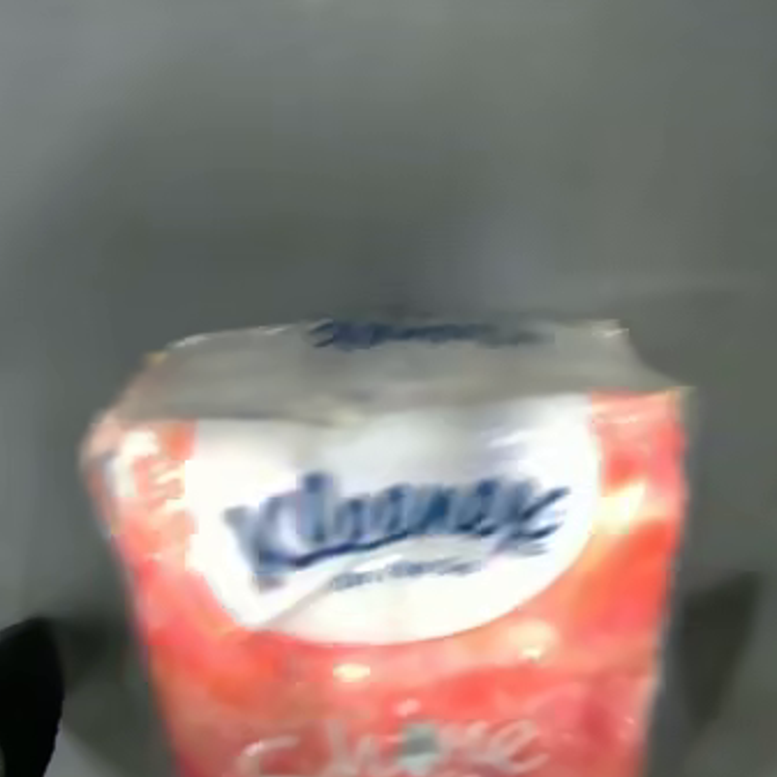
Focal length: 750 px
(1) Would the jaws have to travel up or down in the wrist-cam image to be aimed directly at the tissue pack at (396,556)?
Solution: Up.
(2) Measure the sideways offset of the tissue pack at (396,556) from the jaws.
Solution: 0.3 cm to the left.
